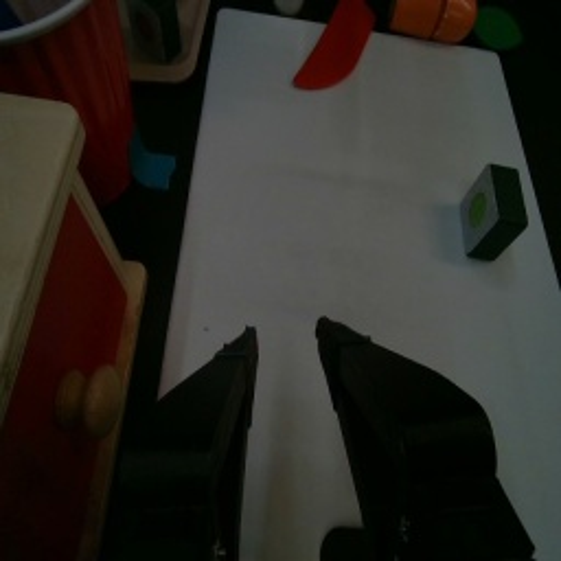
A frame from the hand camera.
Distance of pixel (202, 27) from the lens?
It's roughly 28.5 cm from the lens.
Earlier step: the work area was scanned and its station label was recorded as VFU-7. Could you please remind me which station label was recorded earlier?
VFU-7
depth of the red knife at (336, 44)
The camera is 29.5 cm from the red knife at (336, 44).
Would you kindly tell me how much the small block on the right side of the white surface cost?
I can't tell its price from the photo.
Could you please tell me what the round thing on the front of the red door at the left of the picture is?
A wooden knob
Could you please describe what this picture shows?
Two dark gripper fingers reach over a white board with a small green-marked block and a red object on it, beside a wooden cabinet with a red door and a red container.
